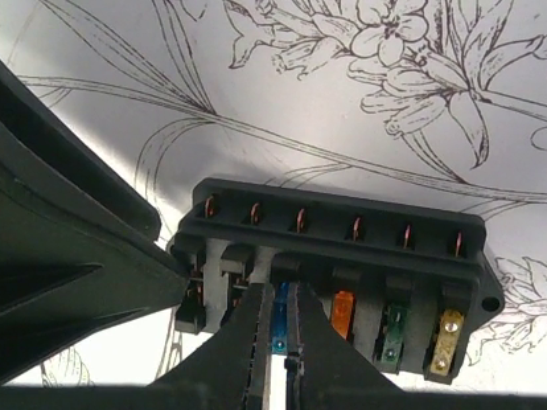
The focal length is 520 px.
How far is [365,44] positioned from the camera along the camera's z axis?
0.153 metres

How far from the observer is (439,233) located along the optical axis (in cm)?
15.5

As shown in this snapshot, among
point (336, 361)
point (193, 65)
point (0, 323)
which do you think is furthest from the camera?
point (193, 65)

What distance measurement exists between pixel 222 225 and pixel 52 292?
57mm

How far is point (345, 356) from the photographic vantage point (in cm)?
9.0

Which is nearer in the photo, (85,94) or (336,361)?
(336,361)

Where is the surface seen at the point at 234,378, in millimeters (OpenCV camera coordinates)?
(-6, 27, 79)

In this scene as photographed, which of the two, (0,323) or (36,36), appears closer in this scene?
(0,323)

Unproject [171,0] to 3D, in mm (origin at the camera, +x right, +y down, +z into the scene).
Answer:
(-31, -63, 163)

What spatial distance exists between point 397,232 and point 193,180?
0.235 feet

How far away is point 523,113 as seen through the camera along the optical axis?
148mm

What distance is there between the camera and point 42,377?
0.235 metres

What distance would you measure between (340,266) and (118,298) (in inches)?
2.44

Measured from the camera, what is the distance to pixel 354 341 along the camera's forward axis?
152 mm

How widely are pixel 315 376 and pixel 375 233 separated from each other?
0.083 m

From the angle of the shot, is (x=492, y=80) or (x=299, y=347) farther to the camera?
(x=492, y=80)

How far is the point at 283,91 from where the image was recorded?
0.164 meters

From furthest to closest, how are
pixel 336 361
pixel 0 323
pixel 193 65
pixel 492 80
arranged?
1. pixel 193 65
2. pixel 492 80
3. pixel 0 323
4. pixel 336 361

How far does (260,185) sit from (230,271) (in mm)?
32

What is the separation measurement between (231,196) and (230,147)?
1.7 centimetres

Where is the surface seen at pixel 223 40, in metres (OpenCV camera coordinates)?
(-0.015, -0.051, 0.163)

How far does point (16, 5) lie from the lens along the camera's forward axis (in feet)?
0.582

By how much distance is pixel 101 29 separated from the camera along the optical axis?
0.172m
